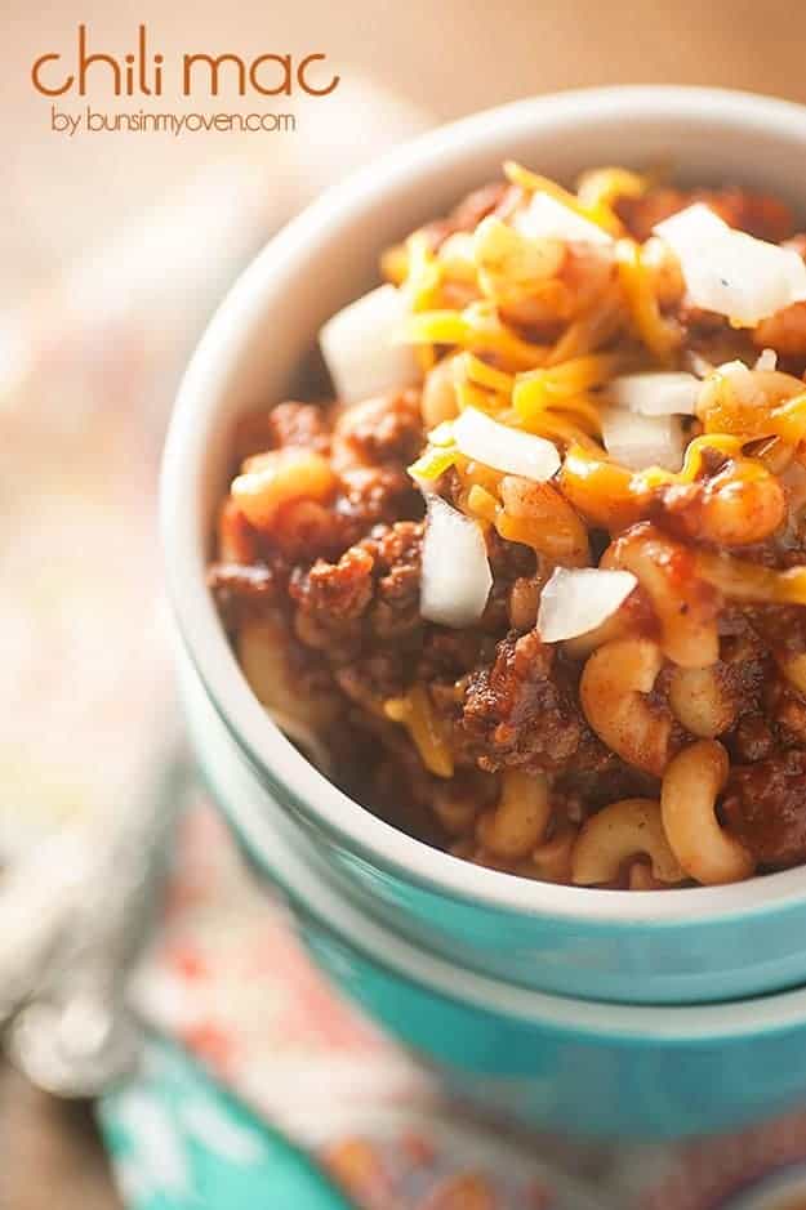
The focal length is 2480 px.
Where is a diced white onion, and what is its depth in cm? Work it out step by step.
Location: (453, 567)
Opposite edges: (440, 496), (458, 626)
Size in the image = √((458 - 440)² + (626 - 496)²) = 131 px
Actual size ≈ 1.8 cm
Distance = focal length · actual size / size in the image = 2480 · 1.8 / 131 = 34.1 cm
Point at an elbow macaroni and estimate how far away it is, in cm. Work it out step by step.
Location: (700, 816)
Opposite edges: (686, 748), (716, 882)
Size in the image = √((716 - 686)² + (882 - 748)²) = 137 px
Actual size ≈ 1.8 cm
Distance = focal length · actual size / size in the image = 2480 · 1.8 / 137 = 32.6 cm
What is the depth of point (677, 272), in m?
0.344
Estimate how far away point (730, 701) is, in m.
0.322
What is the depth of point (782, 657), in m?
0.321
